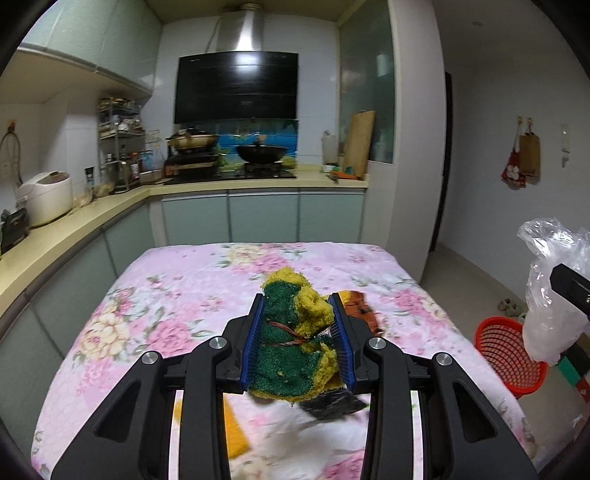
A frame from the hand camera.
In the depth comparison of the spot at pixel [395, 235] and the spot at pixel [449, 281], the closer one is the spot at pixel [395, 235].
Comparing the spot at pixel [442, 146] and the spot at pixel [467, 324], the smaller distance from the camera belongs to the spot at pixel [442, 146].
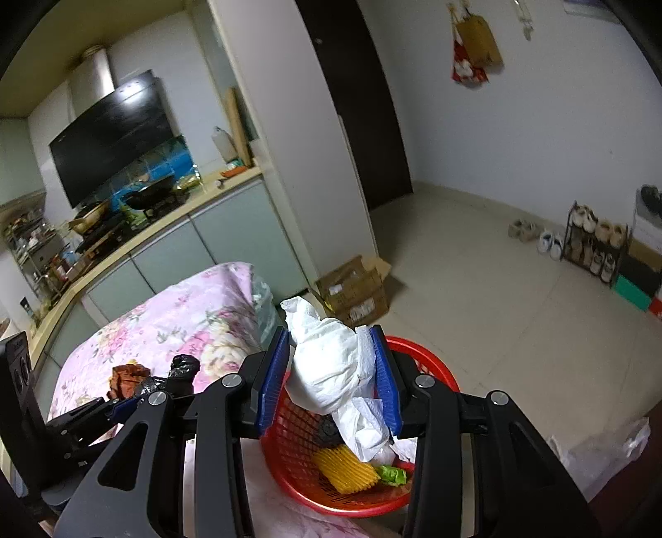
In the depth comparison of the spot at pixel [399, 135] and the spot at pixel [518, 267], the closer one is the spot at pixel [518, 267].
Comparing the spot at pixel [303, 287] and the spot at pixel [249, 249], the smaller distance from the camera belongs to the spot at pixel [249, 249].
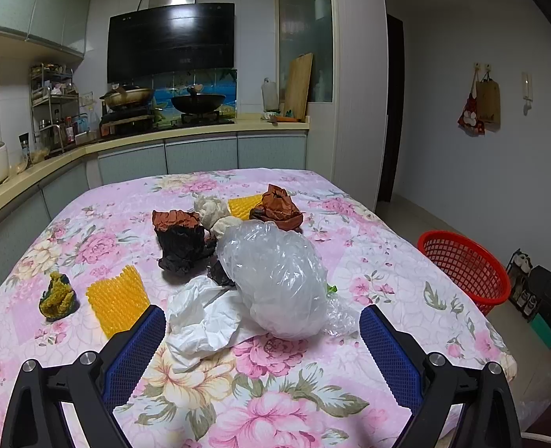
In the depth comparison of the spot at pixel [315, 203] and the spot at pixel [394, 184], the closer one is the spot at pixel [315, 203].
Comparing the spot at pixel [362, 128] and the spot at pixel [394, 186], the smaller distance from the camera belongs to the spot at pixel [362, 128].
